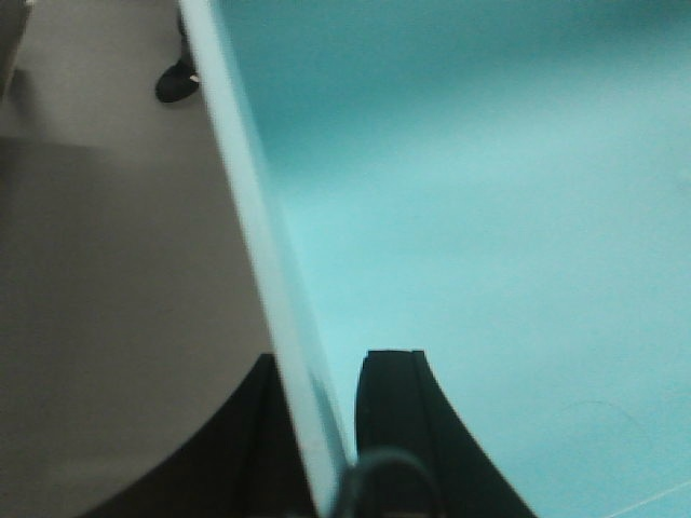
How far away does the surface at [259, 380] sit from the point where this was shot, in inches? 3.9
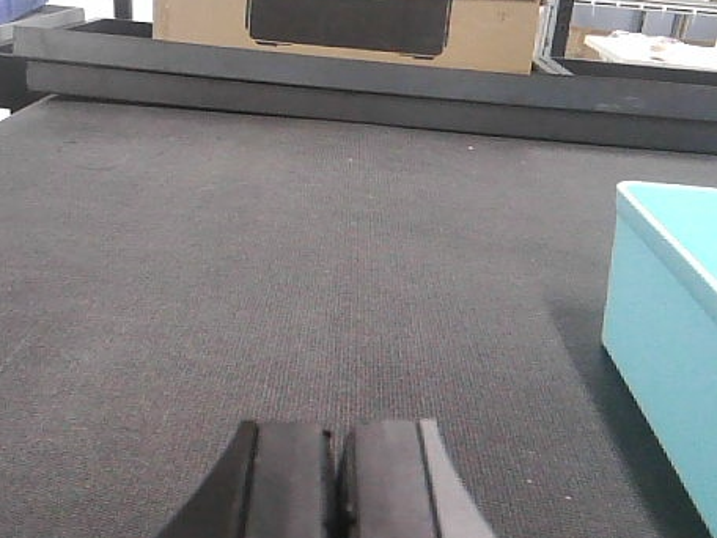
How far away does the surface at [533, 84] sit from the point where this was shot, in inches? 36.3
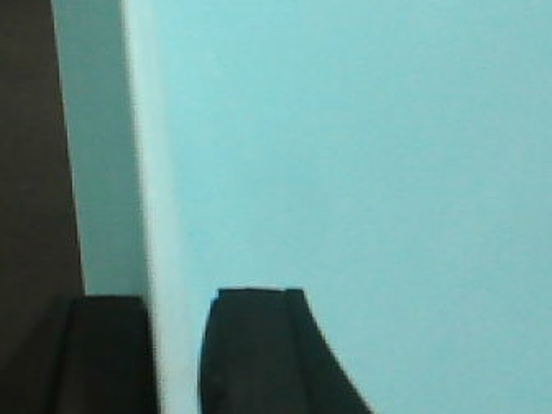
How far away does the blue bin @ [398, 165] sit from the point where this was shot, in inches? 8.6
